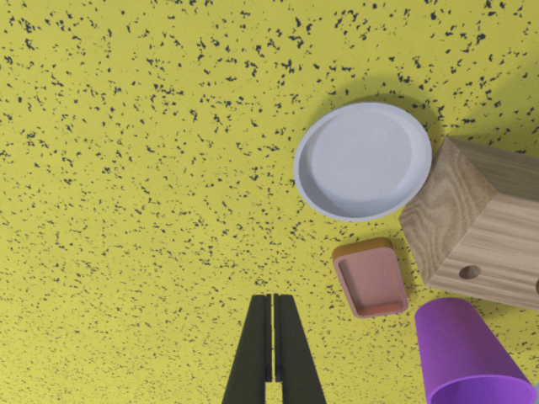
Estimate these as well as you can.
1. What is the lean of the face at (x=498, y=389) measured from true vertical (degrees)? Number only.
9
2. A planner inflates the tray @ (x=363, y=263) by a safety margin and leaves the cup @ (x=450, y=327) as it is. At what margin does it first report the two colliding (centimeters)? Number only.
1.9
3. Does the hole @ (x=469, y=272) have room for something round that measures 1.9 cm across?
no
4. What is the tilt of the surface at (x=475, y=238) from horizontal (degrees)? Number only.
0
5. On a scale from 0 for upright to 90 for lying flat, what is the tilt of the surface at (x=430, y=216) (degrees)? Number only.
0
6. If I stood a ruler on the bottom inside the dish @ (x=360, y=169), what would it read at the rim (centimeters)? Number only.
1.0
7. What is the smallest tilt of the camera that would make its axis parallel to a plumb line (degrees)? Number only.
35
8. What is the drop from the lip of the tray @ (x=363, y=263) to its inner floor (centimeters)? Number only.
0.8
